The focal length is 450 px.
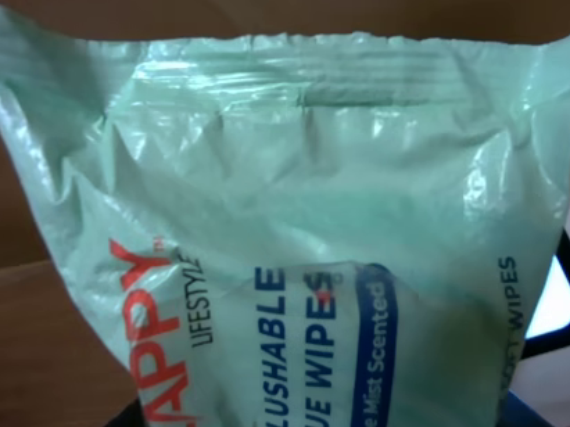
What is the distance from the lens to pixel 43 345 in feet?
1.48

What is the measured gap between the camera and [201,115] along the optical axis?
86 mm

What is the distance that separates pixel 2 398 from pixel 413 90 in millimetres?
516

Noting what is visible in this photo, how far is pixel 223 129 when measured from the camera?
8.4cm

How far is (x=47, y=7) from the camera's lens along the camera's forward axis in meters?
0.20

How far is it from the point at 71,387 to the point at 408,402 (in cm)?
41.0

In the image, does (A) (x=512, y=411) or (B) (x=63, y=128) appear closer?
(A) (x=512, y=411)

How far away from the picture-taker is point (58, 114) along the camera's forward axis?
8.7cm

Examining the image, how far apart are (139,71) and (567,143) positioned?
79 mm

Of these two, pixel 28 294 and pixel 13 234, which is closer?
pixel 13 234

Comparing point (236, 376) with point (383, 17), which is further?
point (383, 17)

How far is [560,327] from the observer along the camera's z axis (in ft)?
0.49

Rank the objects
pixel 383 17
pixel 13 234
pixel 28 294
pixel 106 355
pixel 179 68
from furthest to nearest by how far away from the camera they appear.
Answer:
pixel 28 294 → pixel 13 234 → pixel 106 355 → pixel 383 17 → pixel 179 68

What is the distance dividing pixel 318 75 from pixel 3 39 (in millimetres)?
58

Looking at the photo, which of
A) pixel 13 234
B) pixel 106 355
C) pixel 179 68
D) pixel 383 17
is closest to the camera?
pixel 179 68

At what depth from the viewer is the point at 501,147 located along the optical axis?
0.07m

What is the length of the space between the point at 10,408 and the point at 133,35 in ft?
1.29

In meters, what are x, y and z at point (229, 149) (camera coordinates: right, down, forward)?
(-0.010, -0.012, 0.081)

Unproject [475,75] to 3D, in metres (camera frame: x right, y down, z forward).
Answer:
(0.034, -0.025, 0.077)

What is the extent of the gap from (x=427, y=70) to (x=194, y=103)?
43mm

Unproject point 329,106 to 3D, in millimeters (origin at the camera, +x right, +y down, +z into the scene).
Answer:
(8, -20, 84)

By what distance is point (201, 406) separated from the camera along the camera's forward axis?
0.205 feet

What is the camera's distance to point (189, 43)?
8.2cm
